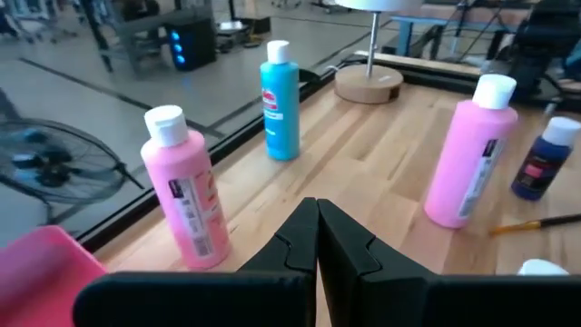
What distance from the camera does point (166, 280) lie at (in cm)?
3.5

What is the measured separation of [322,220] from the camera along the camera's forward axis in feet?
0.288

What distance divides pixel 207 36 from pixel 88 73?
4.740 ft

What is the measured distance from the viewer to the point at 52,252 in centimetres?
27.0

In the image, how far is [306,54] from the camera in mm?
3526

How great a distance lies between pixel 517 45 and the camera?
20.88 inches

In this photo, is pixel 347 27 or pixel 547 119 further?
pixel 347 27

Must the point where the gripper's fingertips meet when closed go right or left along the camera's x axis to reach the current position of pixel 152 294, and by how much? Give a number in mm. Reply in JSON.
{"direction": "left", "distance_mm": 27}

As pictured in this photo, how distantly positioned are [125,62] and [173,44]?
872mm

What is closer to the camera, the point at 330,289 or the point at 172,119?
the point at 330,289

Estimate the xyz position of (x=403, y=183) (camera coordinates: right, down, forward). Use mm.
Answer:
(147, 22, 389)

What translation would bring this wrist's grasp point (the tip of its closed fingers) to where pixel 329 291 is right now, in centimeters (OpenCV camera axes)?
(0.1, 1.9, -2.0)

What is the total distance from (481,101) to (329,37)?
4.187 m

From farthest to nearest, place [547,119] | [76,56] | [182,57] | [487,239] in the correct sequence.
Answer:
[76,56]
[182,57]
[547,119]
[487,239]

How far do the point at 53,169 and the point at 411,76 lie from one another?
4.831 feet

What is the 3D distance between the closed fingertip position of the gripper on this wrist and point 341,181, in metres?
0.292

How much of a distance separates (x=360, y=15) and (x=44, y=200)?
520.6 centimetres

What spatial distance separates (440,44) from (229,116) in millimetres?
1887

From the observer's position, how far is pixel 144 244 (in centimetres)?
32.1

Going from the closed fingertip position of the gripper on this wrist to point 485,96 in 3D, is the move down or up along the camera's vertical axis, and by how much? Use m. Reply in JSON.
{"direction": "up", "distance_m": 0.078}

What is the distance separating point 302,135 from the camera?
0.493 m

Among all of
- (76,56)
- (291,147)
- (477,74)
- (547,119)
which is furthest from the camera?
(76,56)

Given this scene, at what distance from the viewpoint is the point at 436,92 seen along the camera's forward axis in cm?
61.6

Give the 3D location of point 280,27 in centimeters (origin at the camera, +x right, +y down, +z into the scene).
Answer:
(-17.9, -217.5, 461.1)

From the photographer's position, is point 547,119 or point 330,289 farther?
point 547,119

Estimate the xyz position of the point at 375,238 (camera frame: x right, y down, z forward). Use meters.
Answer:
(0.021, 0.018, 0.074)

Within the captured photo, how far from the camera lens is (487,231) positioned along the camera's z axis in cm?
32.0
